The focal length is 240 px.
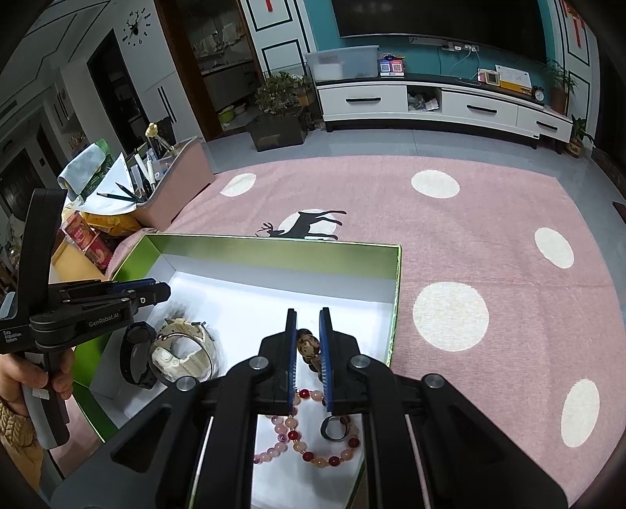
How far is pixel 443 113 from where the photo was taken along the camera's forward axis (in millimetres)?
1218

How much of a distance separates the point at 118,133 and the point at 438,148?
404.0 cm

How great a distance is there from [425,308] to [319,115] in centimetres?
182.9

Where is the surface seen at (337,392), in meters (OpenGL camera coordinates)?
(0.008, -0.042, -0.064)

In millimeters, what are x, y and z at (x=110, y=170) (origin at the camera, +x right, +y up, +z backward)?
(-449, 188, -377)

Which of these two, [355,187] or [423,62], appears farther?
[423,62]

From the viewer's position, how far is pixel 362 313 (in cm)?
19.9

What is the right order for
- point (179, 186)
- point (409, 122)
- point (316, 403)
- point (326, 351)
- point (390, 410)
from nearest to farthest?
point (390, 410) → point (326, 351) → point (316, 403) → point (179, 186) → point (409, 122)

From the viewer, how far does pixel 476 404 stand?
0.400 feet

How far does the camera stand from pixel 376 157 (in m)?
0.364

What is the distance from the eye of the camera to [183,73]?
1661 millimetres

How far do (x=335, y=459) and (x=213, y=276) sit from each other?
0.220 m

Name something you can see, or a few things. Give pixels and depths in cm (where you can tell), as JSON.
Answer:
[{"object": "box", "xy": [274, 259], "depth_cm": 19.5}, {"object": "pink dotted cloth", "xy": [489, 242], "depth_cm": 21.4}, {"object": "brown bead bracelet", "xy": [306, 343]}, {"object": "dark ring", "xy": [333, 428]}]

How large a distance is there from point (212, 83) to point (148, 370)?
10.416ft

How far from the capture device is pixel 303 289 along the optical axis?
0.219m

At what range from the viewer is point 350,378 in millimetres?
70

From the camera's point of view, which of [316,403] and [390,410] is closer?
[390,410]

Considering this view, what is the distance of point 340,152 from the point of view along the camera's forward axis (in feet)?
4.461
